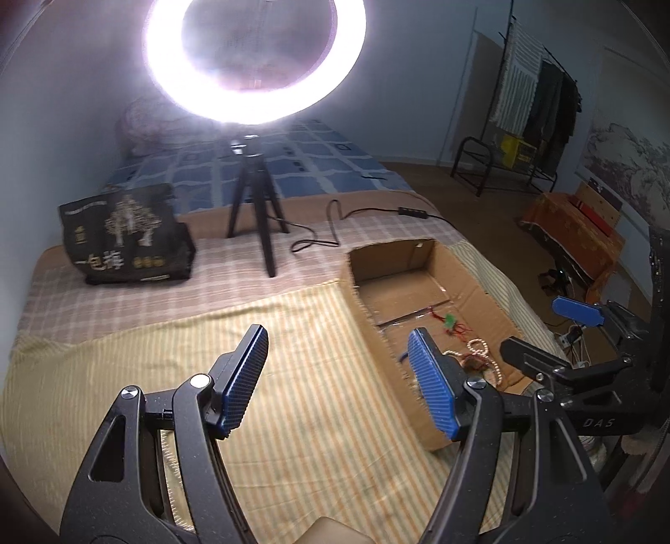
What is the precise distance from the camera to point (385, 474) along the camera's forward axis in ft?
0.628

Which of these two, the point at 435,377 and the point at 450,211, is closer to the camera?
the point at 435,377

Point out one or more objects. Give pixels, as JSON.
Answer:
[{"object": "ring light", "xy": [256, 63]}]

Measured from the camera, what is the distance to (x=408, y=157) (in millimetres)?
1933

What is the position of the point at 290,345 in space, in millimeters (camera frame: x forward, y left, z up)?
(297, 54, -97)

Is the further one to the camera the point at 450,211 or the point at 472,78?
the point at 472,78

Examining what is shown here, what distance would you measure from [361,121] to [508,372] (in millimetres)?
1748

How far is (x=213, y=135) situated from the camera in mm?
883

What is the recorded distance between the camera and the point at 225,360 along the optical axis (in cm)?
8.8

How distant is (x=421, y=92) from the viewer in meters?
1.547

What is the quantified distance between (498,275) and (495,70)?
7.719 ft

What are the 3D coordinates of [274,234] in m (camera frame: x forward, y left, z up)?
(0.459, 0.111, 0.054)

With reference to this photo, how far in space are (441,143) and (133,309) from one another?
2.315 meters

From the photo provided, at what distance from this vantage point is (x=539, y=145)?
64.65 inches

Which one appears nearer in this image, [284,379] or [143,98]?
[284,379]

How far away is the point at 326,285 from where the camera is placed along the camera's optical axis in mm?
377

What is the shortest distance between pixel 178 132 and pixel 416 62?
5.290 feet

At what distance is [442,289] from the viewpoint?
1.270 ft
